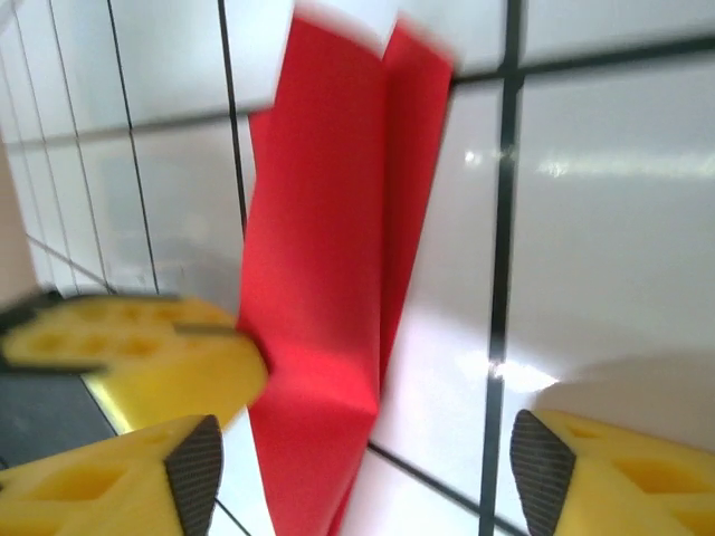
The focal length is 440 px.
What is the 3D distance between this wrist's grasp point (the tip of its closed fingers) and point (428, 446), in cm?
3.1

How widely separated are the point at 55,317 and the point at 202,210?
7.1 centimetres

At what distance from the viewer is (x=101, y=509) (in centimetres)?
5.8

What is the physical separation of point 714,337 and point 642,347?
0.033 ft

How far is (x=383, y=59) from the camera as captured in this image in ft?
0.322

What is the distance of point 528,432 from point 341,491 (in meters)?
0.070

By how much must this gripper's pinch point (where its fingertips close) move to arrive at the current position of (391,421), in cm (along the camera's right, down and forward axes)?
(0.8, 0.8, 3.2)

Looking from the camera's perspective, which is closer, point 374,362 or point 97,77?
point 374,362

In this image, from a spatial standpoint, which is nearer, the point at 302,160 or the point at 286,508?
the point at 302,160

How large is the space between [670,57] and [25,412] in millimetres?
141

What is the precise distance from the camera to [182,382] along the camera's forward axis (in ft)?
0.348

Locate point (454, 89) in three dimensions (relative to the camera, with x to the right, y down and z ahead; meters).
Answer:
(0.020, -0.037, 0.089)

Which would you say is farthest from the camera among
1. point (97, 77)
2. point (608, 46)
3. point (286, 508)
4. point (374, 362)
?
point (97, 77)

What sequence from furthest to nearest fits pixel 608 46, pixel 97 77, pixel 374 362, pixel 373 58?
pixel 97 77, pixel 374 362, pixel 373 58, pixel 608 46

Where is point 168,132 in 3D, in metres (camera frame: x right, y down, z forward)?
(-0.081, -0.060, 0.187)

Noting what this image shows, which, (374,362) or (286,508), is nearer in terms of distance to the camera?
(374,362)

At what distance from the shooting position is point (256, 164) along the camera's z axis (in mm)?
146

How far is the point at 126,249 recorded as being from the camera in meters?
0.262

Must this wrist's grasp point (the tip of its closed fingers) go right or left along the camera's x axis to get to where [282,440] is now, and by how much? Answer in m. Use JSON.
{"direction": "left", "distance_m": 0.025}

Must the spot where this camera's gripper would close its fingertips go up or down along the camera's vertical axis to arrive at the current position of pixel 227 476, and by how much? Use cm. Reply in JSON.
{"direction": "down", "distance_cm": 7.0}

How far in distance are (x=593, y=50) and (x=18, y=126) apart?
511mm

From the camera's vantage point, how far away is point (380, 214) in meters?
0.101

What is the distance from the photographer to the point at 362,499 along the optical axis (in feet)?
0.472

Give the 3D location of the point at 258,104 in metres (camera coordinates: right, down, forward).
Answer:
(-0.031, -0.052, 0.137)

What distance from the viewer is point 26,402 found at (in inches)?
3.87

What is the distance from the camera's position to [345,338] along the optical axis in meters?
0.110

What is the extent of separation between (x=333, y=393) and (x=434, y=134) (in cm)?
7.3
